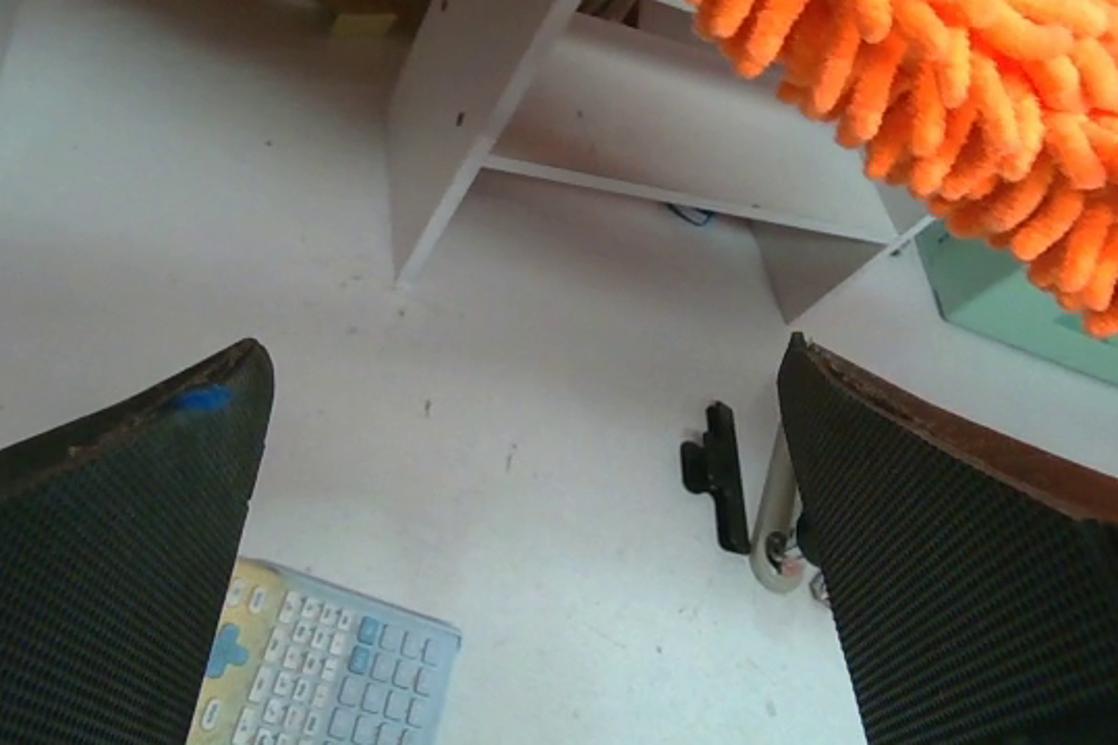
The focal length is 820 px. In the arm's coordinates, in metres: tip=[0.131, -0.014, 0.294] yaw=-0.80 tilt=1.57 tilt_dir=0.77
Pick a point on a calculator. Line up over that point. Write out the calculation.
Calculator: pixel (322, 669)
Going straight down, the gripper lands at: (260, 676)
Gap right in the image ≈ 0.026 m
Gap up in the image ≈ 0.005 m
Image right, in the arm's axes = (cos(yaw), sin(yaw)) = (cos(-0.80), sin(-0.80)) = (0.697, -0.717)
Image up, in the arm's axes = (-sin(yaw), cos(yaw)) = (0.717, 0.697)
Move = gap right × image right + gap up × image up = 0.026 × (0.697, -0.717) + 0.005 × (0.717, 0.697) = (0.022, -0.015) m
Target = tip + move = (0.131, -0.014) + (0.022, -0.015) = (0.153, -0.029) m
Distance to move = √(0.022² + (-0.015)²) = 0.027 m
Lined up before the move (within 0.02 m)? 0.027 ≥ 0.02, so no
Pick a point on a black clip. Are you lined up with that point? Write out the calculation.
Black clip: pixel (710, 467)
Going straight down, the gripper lands at: (260, 676)
Gap right in the image ≈ 0.254 m
Gap up in the image ≈ 0.145 m
Image right, in the arm's axes = (cos(yaw), sin(yaw)) = (cos(-0.80), sin(-0.80)) = (0.697, -0.717)
Image up, in the arm's axes = (-sin(yaw), cos(yaw)) = (0.717, 0.697)
Move = gap right × image right + gap up × image up = 0.254 × (0.697, -0.717) + 0.145 × (0.717, 0.697) = (0.281, -0.081) m
Target = tip + move = (0.131, -0.014) + (0.281, -0.081) = (0.412, -0.095) m
Distance to move = √(0.281² + (-0.081)²) = 0.292 m
Lined up (within 0.02 m)? 0.292 ≥ 0.02, so no
